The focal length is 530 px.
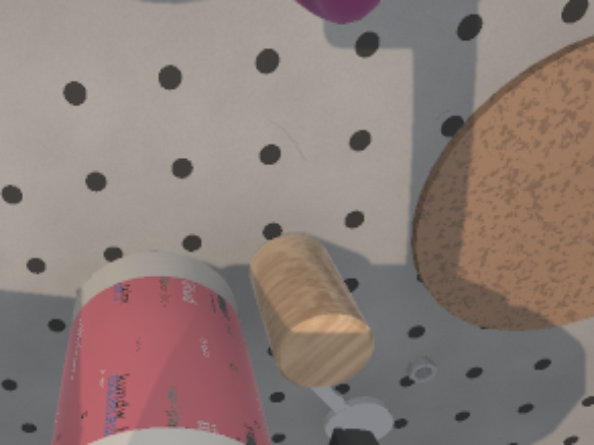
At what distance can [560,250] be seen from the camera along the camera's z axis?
20.7 centimetres

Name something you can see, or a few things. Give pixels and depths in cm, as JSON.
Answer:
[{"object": "cylinder", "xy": [308, 313], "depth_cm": 14.5}, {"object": "key", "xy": [354, 413], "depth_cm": 22.9}]

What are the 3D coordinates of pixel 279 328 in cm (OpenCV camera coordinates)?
(-0.5, 3.0, 14.8)

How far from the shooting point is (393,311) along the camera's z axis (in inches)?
8.26

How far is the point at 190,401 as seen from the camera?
11.8 cm

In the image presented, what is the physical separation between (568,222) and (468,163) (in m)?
0.045

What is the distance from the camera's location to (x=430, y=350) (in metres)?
0.224

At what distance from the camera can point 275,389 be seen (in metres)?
0.217

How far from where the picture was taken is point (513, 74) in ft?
0.575

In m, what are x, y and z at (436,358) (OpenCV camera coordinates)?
(0.053, 0.056, 0.228)

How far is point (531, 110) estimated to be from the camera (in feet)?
0.583

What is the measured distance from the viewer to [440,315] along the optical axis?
0.216 metres
